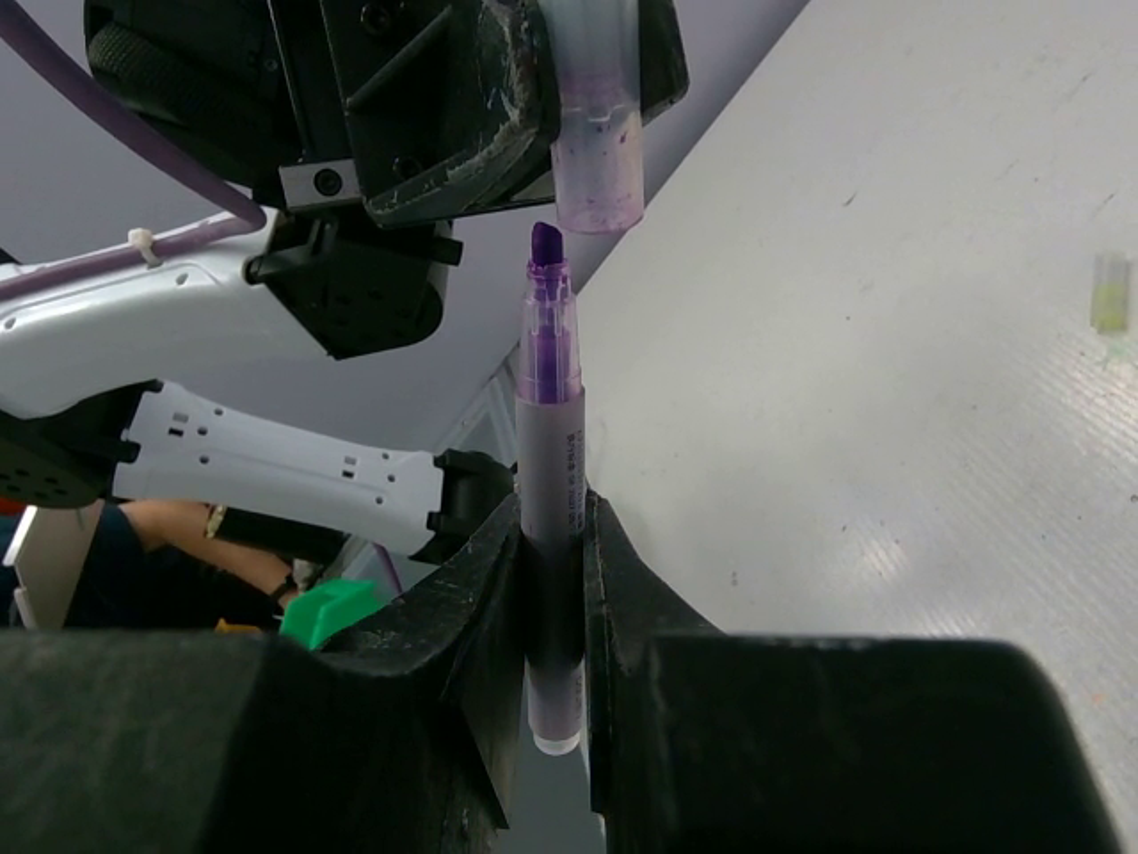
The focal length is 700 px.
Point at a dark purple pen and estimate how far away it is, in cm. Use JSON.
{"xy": [552, 392], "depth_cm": 10.8}
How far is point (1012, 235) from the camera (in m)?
0.399
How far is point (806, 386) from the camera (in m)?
0.477
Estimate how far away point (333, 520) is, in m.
0.477
